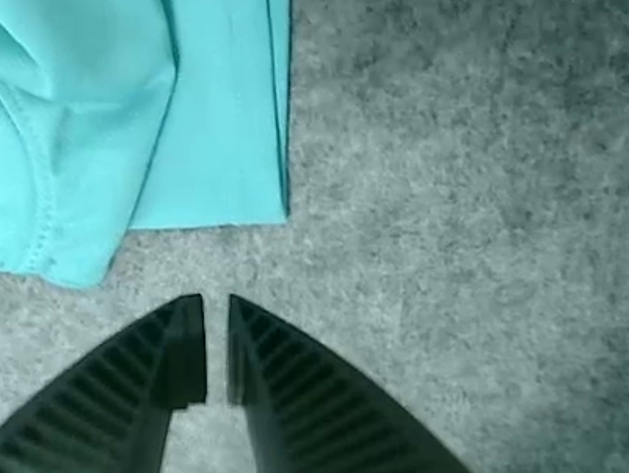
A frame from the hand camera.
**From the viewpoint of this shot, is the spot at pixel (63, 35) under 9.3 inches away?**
Yes

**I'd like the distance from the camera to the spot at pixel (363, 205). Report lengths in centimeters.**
21.4 centimeters

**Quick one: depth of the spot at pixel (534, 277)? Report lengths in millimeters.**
219 millimeters

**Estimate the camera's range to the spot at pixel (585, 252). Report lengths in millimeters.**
217 millimeters

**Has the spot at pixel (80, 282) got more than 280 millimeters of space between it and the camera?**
No

